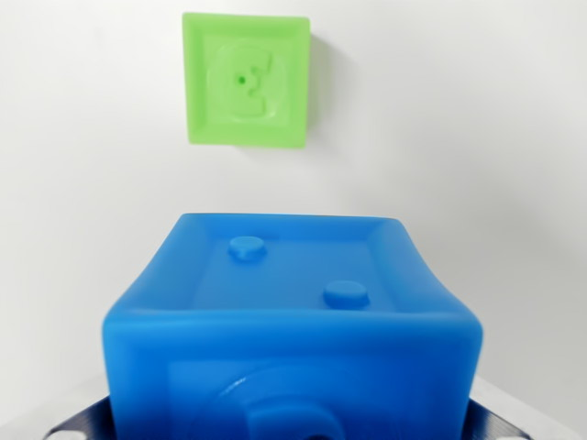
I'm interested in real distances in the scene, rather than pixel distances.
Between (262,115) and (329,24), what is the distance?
7.1 cm

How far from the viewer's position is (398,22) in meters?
0.246

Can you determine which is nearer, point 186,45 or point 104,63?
point 186,45

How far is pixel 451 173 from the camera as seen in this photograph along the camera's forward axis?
0.268 metres

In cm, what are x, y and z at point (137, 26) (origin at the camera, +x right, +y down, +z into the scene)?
(-8.6, -10.3, 24.6)

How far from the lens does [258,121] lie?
0.707 ft

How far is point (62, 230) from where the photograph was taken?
27.6 centimetres

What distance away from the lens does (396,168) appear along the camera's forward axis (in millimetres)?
266

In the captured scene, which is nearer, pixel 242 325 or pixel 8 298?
pixel 242 325

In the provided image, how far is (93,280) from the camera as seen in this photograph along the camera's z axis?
28.5 centimetres

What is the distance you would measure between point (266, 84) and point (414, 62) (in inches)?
3.54

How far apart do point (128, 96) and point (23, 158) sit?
71 mm

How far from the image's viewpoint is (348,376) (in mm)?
72

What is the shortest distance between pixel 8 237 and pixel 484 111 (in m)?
0.284

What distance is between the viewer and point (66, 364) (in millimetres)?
301

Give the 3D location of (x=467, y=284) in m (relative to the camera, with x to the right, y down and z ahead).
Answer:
(0.102, 0.039, 0.286)

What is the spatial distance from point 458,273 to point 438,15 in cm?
14.7

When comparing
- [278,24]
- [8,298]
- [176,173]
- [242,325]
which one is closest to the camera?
[242,325]

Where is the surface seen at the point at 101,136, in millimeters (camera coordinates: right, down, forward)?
(-112, -48, 261)

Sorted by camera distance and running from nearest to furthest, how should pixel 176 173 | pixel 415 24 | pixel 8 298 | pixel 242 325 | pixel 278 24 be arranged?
1. pixel 242 325
2. pixel 278 24
3. pixel 415 24
4. pixel 176 173
5. pixel 8 298

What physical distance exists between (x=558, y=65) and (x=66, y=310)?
0.319 meters

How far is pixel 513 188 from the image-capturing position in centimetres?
27.0
